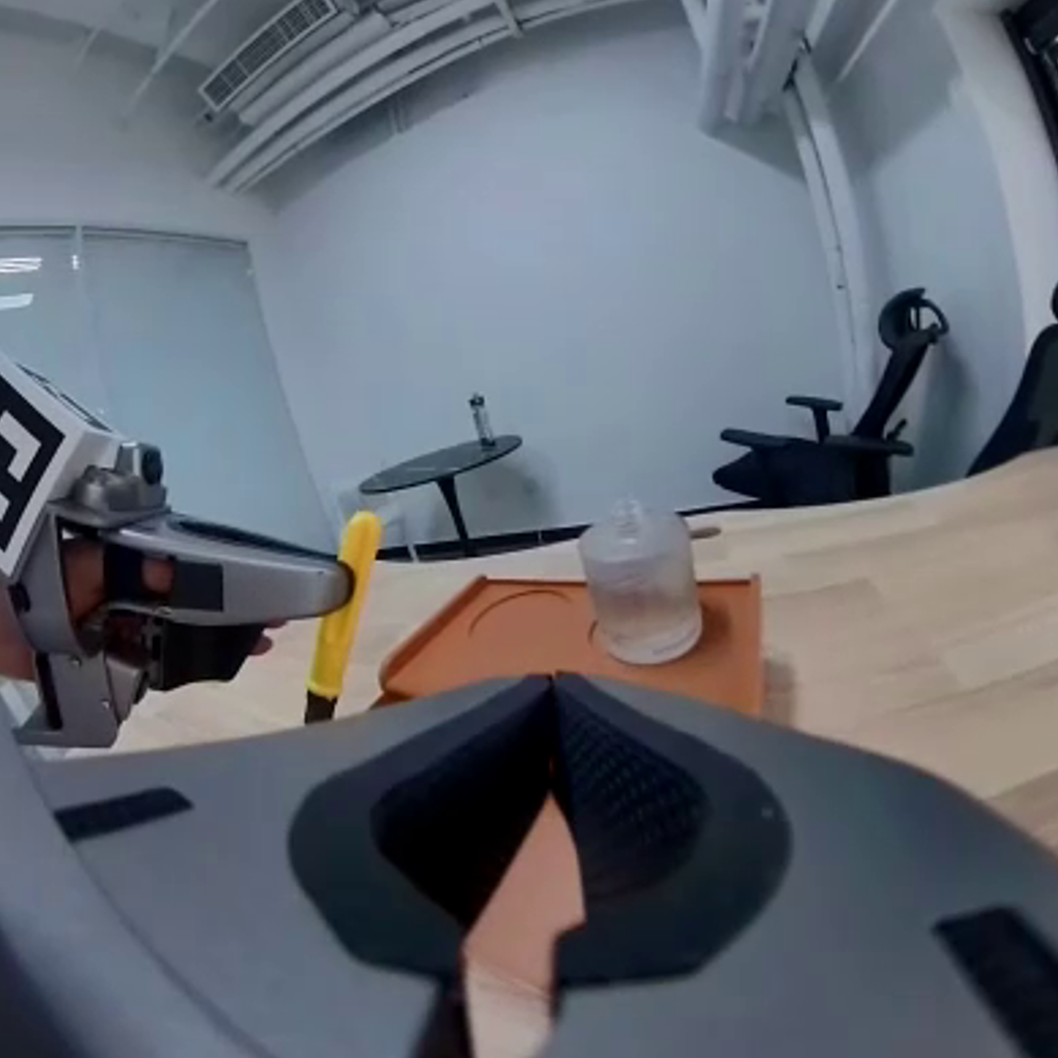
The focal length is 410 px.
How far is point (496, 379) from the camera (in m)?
2.160
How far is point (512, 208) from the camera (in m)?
1.879
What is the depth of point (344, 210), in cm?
208.7
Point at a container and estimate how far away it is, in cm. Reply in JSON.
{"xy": [637, 558], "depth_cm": 21.6}
